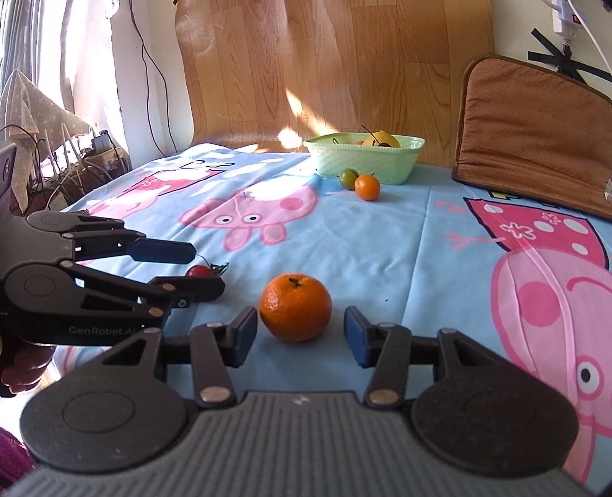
Query: What displacement of the small green fruit near (349, 175), in camera-frame left/right, up/down and forward/back, would make it coincide with the small orange fruit near (366, 185)?
A. 0.014 m right, 0.020 m up, 0.035 m back
B. 0.014 m right, 0.020 m down, 0.035 m back
Result: B
Query: The pale green basket near (389, 164) is the target. Which way does the brown cushion near (521, 123) have to move in the image to reach it, right or left?
A. right
B. left
Result: B
Query: is the small orange fruit near (366, 185) too wide for a gripper opening of 0.02 m?
A. No
B. Yes
Result: B
